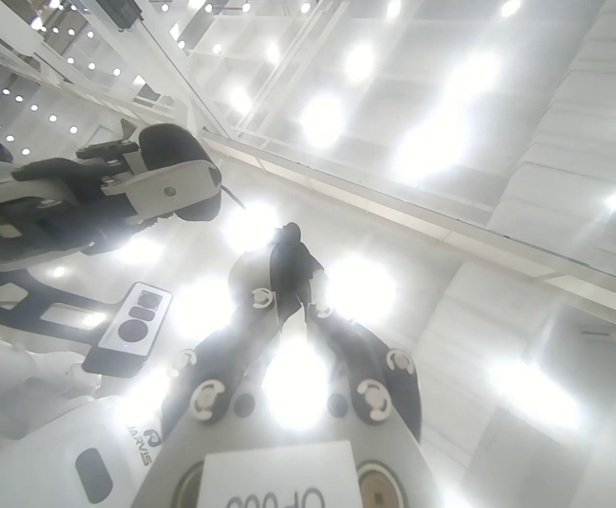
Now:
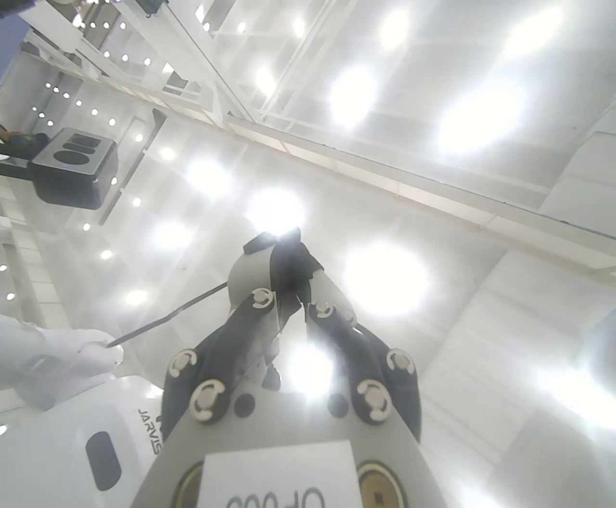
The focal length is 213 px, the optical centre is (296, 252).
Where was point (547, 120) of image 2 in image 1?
[486, 150]
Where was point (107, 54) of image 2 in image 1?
[70, 60]
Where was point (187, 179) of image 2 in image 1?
hidden
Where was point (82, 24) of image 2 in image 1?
[42, 27]
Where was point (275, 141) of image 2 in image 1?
[251, 157]
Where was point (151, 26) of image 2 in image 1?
[123, 40]
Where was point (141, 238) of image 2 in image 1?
[104, 252]
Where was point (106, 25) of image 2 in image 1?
[71, 31]
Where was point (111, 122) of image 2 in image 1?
[73, 130]
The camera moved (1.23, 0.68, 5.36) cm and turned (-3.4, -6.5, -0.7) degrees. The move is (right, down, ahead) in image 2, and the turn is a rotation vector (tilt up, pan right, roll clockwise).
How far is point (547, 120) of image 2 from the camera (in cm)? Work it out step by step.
Match in image 1: (486, 150)
Lens distortion: small
With the camera's turn undone = (486, 150) rotated by (3.4, 6.5, 0.7) degrees = (544, 123)
Shift in x = 544 - 547 = -3 px, too small to triangulate
Depth ≈ 305.6 cm
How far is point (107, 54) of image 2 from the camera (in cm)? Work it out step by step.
Match in image 1: (70, 60)
Lens distortion: small
With the camera's turn undone = (70, 60) rotated by (3.4, 6.5, 0.7) degrees = (108, 56)
Shift in y = 56 - 54 = 2 px, too small to triangulate
Depth ≈ 474.9 cm
